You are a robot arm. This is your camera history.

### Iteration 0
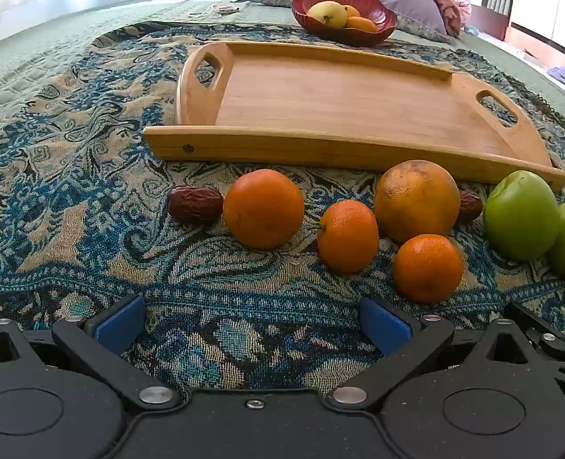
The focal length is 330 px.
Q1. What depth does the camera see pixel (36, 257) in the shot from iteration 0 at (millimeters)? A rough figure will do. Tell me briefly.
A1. The camera is 146 millimetres from pixel (36, 257) in the shot from iteration 0.

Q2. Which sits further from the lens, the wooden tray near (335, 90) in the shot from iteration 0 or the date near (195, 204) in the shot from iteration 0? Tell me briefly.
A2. The wooden tray is further.


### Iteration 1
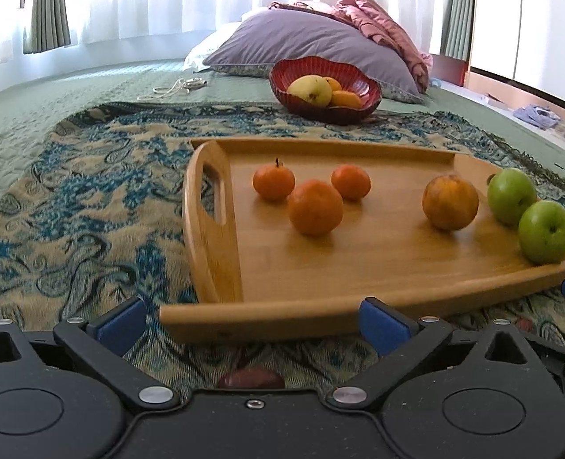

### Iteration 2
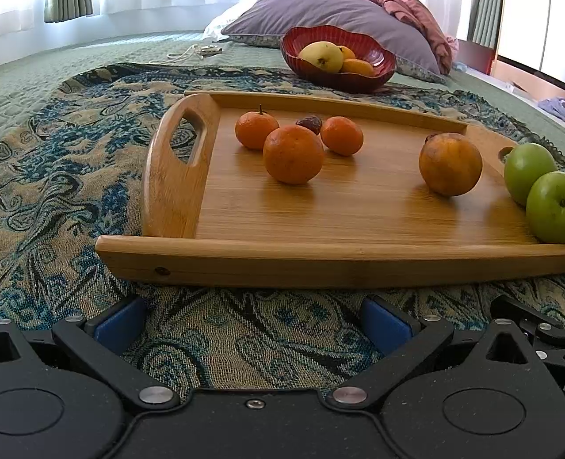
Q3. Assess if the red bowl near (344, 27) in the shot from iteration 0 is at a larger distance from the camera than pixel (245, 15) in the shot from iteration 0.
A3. No

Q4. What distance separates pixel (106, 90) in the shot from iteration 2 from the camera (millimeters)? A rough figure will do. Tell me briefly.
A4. Roughly 407 millimetres from the viewpoint.

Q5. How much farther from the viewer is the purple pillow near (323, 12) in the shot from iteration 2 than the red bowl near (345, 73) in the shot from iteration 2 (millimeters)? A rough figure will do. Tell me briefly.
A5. It's 309 millimetres deeper.

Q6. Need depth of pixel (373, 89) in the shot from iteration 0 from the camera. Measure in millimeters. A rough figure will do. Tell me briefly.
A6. It's 332 millimetres away.

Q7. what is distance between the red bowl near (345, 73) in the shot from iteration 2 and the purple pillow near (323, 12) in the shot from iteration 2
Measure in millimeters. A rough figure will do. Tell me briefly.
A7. Around 488 millimetres.

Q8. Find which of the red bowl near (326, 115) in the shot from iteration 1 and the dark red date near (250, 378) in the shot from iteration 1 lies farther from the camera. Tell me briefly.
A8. The red bowl is deeper.

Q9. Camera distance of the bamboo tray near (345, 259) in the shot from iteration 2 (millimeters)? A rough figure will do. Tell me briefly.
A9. 145 millimetres, roughly.

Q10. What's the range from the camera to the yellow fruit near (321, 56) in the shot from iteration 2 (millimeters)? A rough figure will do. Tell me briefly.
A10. 480 millimetres, roughly.

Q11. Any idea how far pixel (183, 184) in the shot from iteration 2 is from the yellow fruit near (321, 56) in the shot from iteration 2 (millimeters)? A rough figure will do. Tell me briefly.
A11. I get 405 millimetres.

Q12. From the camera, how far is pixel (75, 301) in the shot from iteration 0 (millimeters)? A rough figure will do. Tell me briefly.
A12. About 130 millimetres.

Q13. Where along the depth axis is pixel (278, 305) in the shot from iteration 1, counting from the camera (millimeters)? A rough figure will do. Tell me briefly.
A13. Pixel (278, 305) in the shot from iteration 1 sits about 160 millimetres away.

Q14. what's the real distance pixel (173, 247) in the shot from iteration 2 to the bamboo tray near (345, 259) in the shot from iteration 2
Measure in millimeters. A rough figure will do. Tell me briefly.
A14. They're about 75 millimetres apart.

